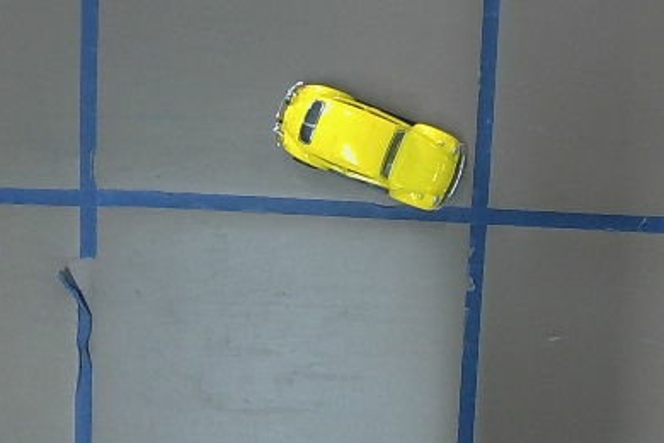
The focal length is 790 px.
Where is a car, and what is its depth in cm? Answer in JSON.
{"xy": [334, 133], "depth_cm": 44.7}
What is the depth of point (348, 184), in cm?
48.6
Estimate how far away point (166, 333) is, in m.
0.494
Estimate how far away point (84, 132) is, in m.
0.482
